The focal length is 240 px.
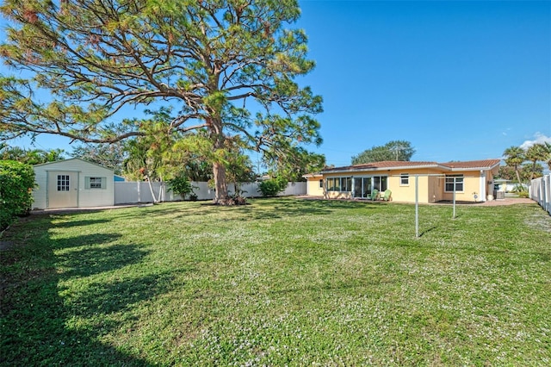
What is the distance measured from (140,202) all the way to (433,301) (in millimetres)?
18841

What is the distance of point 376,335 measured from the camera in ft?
8.02

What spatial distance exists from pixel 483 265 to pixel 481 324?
7.58 ft

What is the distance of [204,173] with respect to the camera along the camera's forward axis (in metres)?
21.9

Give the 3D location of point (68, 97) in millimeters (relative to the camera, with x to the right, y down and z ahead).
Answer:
(-8276, -3424, 9750)

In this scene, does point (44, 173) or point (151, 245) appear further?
point (44, 173)

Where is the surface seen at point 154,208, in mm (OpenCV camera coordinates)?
(-7066, 1433, 14250)

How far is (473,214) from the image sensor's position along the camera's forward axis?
1070 cm

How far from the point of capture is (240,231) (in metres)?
7.46

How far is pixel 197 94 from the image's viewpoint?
39.3 ft

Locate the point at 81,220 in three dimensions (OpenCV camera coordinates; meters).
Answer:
(-7.50, 1.45, 9.43)

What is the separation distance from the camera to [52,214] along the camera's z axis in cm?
1140

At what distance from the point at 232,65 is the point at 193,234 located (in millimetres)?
9385

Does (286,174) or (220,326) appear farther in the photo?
(286,174)

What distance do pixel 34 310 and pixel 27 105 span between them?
8719 millimetres

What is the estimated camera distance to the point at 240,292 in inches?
133

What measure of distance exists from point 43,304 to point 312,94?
1144cm

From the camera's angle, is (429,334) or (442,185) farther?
(442,185)

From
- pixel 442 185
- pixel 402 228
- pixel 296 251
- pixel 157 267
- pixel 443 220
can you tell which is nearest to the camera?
pixel 157 267

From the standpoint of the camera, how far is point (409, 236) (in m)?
6.67

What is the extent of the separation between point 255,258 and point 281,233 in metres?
2.29

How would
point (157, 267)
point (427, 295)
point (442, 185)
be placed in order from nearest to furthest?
point (427, 295)
point (157, 267)
point (442, 185)

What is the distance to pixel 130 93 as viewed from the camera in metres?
11.0
